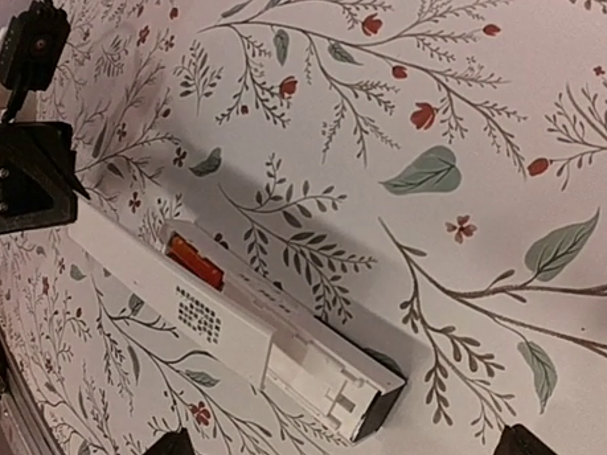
Order the spot at 205,199 and the spot at 360,99 by distance to the camera: which is closest? Reply in plain English.

The spot at 360,99, I think.

Order the spot at 60,90 and the spot at 394,1 by distance to the camera: which is closest? Reply in plain English.

The spot at 394,1, I think.

Order the spot at 526,318 and the spot at 44,118 by distance to the camera: which is closest? Reply in plain English.

The spot at 526,318, I think.

Can you tell how far the spot at 368,385 is from the camera, in metres? Reply in plain English.

0.157 metres, roughly.

how far apart the spot at 394,1 and the spot at 526,318
Measure in metres. Reply in plain English.

It's about 0.150 metres.

How far is the spot at 205,199 located from the spot at 44,118, in metres? Reply in plain English.

roughly 0.315 metres

